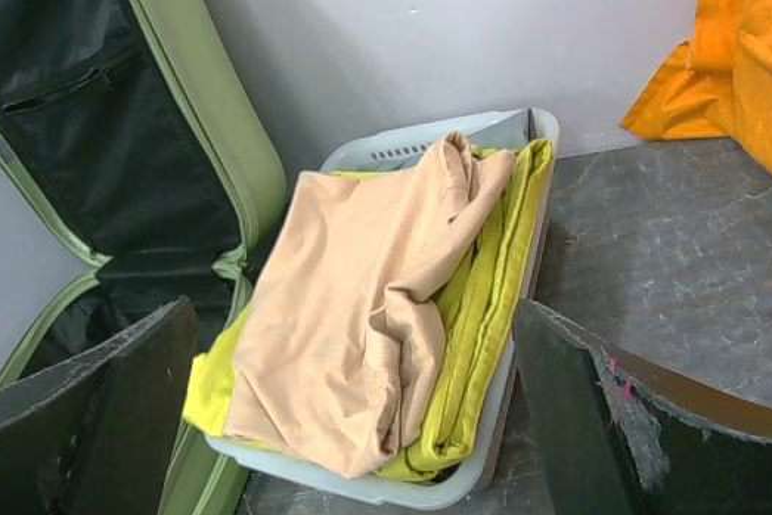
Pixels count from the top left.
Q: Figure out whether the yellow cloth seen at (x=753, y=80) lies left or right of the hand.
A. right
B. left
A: A. right
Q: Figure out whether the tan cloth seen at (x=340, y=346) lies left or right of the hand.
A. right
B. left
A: B. left
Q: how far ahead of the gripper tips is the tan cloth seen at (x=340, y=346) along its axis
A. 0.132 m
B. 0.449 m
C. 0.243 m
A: A. 0.132 m
